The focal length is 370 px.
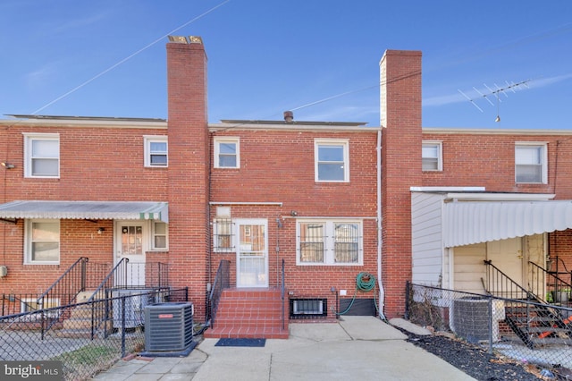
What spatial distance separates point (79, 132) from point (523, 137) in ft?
41.0

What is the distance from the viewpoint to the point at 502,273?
8.77 metres

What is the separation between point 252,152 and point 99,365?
6.44 m

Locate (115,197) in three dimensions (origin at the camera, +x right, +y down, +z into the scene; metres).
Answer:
(-4.60, 0.18, 10.09)

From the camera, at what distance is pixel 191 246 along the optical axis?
969 centimetres

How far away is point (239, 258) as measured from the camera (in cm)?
1038

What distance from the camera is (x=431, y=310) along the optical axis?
8.66 m

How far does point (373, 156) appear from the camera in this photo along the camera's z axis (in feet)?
35.2

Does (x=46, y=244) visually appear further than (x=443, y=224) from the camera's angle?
Yes

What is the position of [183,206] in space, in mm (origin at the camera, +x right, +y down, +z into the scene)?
(-2676, 409, 9766)

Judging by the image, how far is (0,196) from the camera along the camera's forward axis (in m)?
9.95

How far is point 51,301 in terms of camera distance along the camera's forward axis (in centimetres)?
973

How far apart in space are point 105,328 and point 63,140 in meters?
5.44

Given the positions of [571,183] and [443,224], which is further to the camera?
[571,183]

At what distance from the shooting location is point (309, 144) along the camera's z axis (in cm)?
1068

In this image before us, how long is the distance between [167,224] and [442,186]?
25.4 feet

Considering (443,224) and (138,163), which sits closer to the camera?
(443,224)

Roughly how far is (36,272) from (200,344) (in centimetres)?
565

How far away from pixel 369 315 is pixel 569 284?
17.2ft

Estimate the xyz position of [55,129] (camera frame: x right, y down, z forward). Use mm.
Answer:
(-6229, -1657, 10109)

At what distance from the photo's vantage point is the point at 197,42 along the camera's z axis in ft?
33.1
